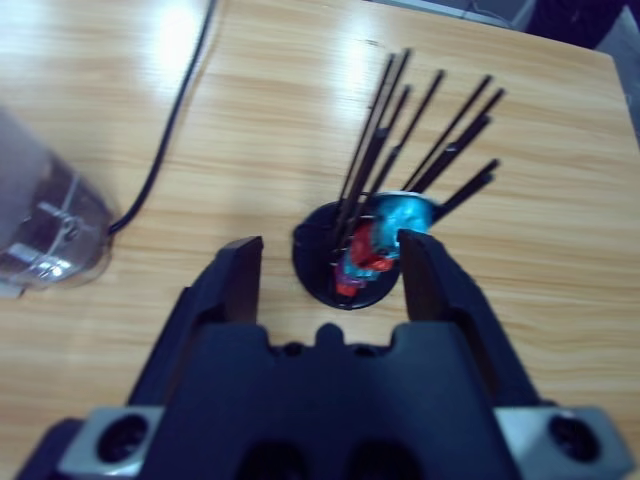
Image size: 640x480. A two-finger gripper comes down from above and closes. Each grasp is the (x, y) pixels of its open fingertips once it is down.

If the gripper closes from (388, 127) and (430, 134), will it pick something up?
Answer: Yes

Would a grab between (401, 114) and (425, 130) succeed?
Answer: Yes

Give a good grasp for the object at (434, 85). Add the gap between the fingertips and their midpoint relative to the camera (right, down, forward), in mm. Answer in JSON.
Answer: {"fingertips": [[395, 122], [423, 138]], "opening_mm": 27, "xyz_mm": [68, -103, 247]}

